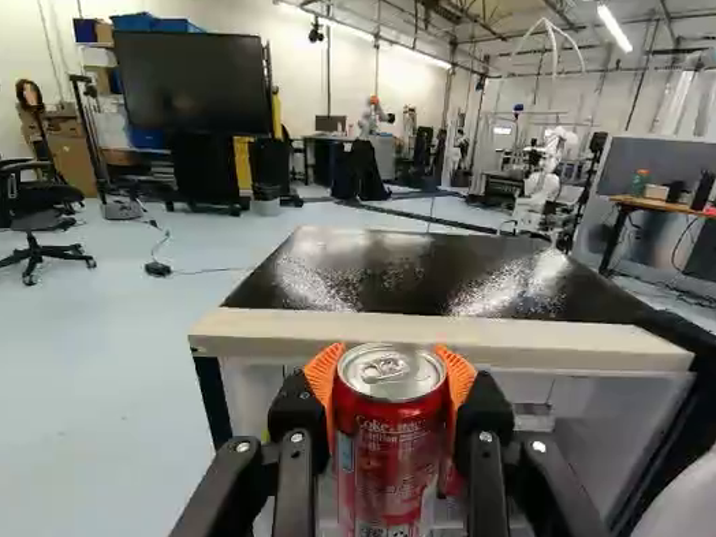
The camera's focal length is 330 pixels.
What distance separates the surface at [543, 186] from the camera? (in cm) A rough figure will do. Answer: 255 cm.
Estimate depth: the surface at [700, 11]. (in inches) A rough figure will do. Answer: 204 in.
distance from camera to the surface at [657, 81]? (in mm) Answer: 5671 mm.
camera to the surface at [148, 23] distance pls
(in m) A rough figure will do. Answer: 4.18 m.
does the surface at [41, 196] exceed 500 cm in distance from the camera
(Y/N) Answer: N.
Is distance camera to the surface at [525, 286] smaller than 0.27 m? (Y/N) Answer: N.
